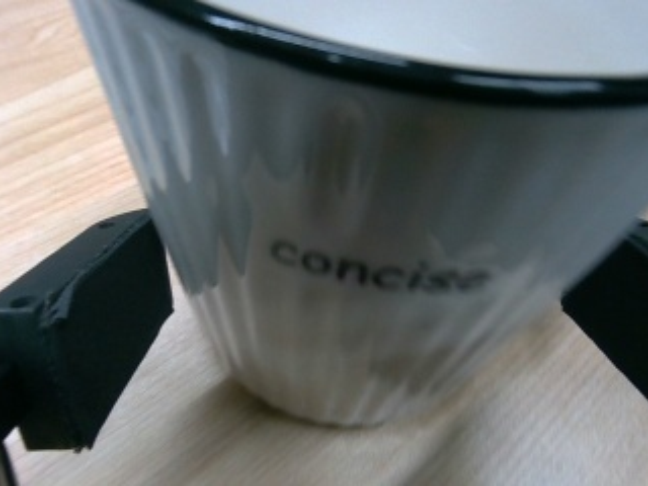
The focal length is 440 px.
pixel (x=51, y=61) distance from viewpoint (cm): 19.0
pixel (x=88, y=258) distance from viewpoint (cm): 6.9
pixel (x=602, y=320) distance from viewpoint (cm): 8.2
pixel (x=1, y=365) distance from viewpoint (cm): 5.9
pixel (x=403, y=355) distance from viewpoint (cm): 7.0
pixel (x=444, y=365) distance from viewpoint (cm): 7.7
